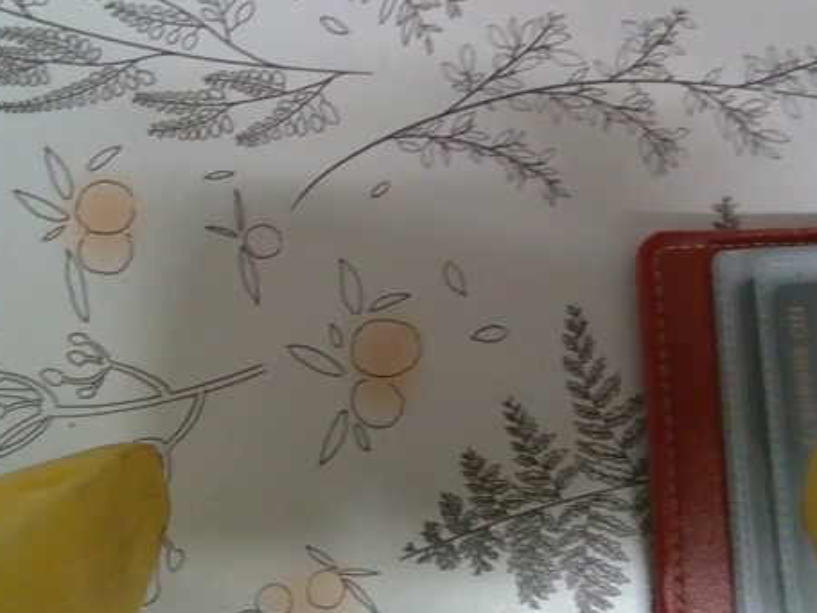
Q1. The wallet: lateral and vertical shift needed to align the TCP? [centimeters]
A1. Right by 3.5 cm; down by 4.5 cm.

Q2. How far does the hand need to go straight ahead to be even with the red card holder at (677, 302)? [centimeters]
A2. 4.2 cm.

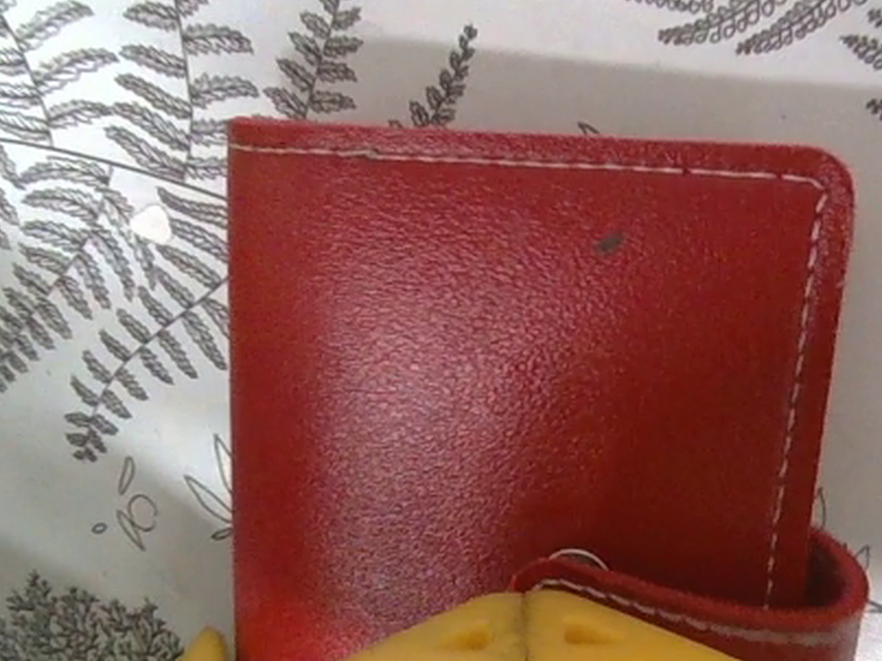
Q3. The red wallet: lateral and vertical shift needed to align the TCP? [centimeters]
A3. Right by 0.1 cm; up by 2.6 cm.

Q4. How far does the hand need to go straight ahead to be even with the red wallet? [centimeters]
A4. 1.5 cm.

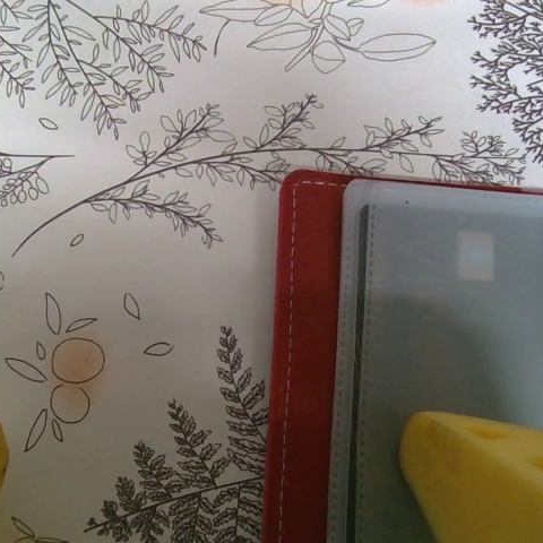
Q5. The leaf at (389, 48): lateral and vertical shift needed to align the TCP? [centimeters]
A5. Right by 4.6 cm; up by 7.5 cm.

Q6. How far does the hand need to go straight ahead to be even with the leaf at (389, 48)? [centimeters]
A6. 6.4 cm.

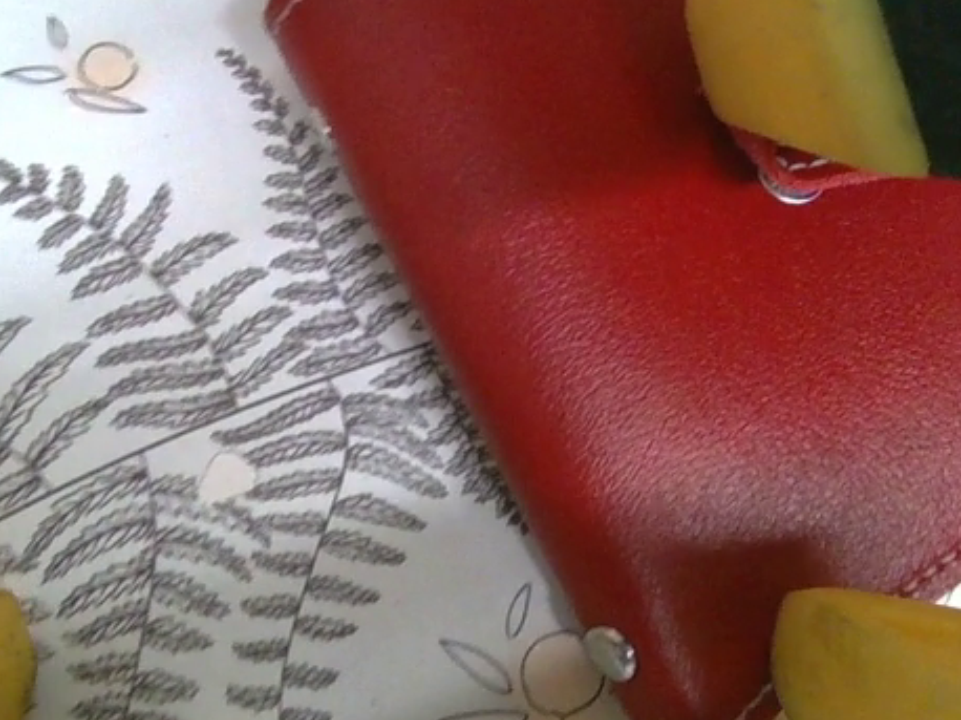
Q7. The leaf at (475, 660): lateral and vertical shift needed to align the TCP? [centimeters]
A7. Right by 0.6 cm; down by 1.0 cm.

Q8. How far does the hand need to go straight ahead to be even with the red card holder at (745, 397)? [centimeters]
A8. 1.6 cm.

